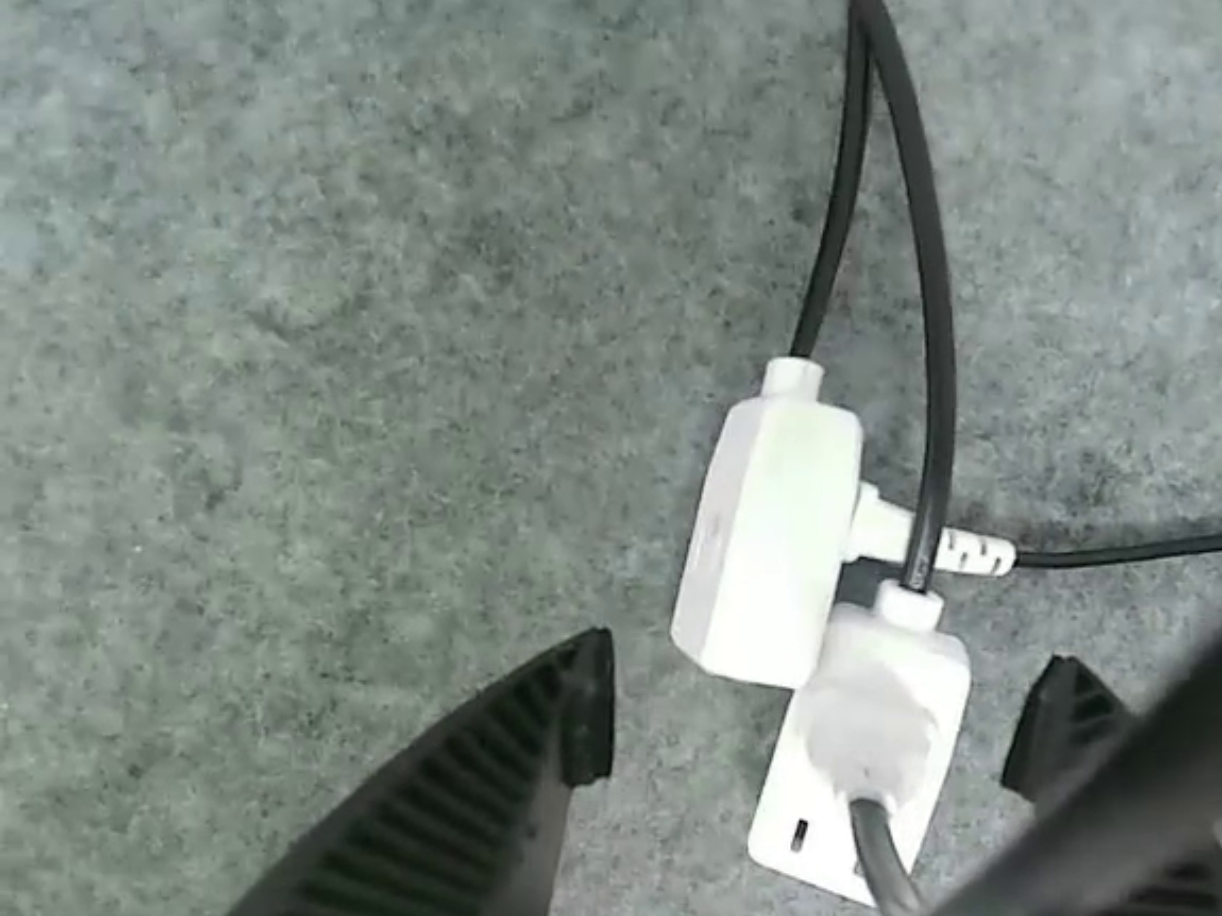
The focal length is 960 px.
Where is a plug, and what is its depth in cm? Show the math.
Pixel: (872, 723)
Edges: (819, 886), (915, 596)
Apparent size = sqrt((915 - 819)**2 + (886 - 596)**2) = 305 px
True size ~ 5.8 cm
Depth = focal length * true size / apparent size = 960 * 5.8 / 305 = 18.3 cm
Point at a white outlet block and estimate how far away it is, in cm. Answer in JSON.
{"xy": [800, 838], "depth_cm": 18.2}
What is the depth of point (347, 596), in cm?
18.8
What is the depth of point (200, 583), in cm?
18.6
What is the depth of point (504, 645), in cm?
19.0
